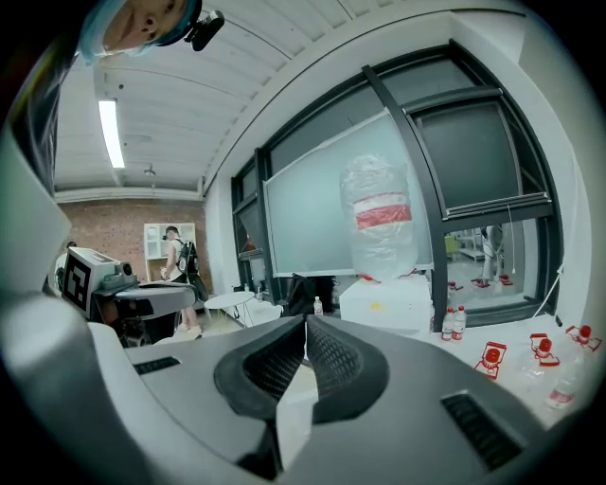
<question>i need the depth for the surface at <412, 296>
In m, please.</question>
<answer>approximately 0.375 meters</answer>
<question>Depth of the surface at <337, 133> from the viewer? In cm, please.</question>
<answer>approximately 127.1 centimeters</answer>
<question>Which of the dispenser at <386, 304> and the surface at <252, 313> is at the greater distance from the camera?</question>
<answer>the surface at <252, 313></answer>
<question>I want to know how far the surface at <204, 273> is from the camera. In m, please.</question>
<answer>approximately 2.965 meters</answer>
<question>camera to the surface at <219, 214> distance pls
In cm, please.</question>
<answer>approximately 249.4 centimeters</answer>
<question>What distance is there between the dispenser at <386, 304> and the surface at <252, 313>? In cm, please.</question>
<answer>approximately 176.3 centimeters</answer>
